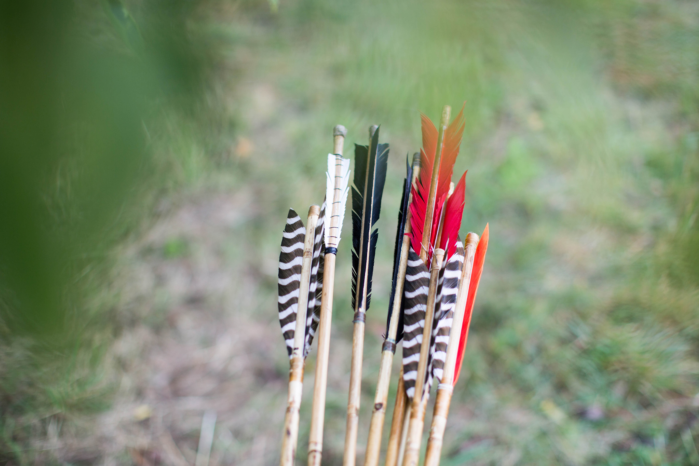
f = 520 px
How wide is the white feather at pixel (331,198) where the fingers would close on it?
Approximately 14 mm

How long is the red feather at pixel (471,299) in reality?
Approximately 113 mm

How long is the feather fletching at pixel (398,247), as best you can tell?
Approximately 127 mm

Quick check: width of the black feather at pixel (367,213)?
Approximately 18 mm

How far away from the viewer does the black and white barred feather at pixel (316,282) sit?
Approximately 354 mm

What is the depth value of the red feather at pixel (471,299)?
Approximately 357 mm

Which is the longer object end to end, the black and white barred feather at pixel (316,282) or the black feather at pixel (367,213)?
The black feather

